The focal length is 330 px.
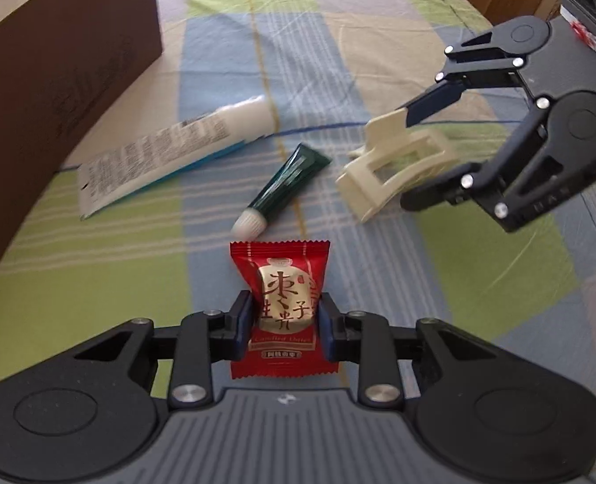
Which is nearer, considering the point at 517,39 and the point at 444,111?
the point at 517,39

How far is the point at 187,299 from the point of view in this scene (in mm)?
170

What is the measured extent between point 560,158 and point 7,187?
30.7cm

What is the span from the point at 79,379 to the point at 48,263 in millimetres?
153

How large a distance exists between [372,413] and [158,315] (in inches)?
5.55

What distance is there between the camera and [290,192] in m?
0.194

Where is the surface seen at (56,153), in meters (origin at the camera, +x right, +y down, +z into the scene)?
(-0.169, -0.059, 0.179)

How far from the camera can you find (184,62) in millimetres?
239

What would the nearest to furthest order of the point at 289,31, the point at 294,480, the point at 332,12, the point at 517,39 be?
the point at 294,480
the point at 517,39
the point at 289,31
the point at 332,12

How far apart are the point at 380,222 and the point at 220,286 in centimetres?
10.5

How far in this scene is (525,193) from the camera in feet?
0.427

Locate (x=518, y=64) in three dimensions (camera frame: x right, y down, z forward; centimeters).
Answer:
(13.7, -10.4, 14.6)

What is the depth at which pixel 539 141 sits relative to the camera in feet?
0.433

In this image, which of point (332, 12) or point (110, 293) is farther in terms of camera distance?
point (332, 12)

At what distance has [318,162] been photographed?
20.9 centimetres

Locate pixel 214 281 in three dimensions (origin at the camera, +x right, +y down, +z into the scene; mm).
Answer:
(-45, 22, 176)

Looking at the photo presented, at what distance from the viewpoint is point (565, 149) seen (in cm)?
11.4

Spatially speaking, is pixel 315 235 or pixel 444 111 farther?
pixel 444 111

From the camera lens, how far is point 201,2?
11.06 inches

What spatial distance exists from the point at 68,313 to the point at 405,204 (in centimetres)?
21.2

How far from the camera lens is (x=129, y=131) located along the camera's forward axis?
0.207 meters

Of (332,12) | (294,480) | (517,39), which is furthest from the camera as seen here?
(332,12)

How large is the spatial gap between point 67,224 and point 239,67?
0.596 feet
